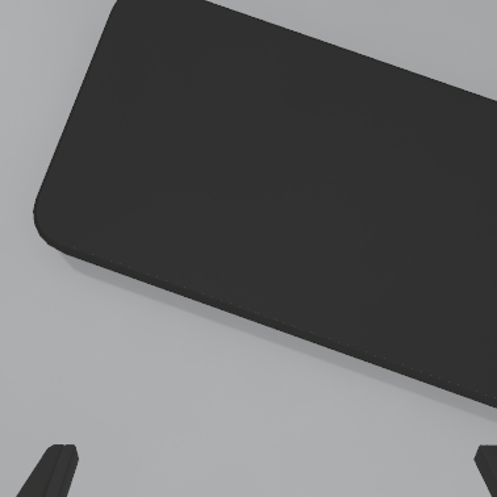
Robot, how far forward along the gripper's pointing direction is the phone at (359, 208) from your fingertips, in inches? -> That'd be 2.2 inches.
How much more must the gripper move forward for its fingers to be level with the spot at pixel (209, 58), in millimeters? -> About 81 millimeters.
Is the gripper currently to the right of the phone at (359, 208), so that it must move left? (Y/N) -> N
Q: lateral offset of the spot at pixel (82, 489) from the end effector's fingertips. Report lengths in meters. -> Just about 0.048 meters to the left.
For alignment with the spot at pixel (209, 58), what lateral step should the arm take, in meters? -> 0.015 meters to the left or so.
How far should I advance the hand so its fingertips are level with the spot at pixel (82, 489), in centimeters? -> It's 1.6 centimeters.
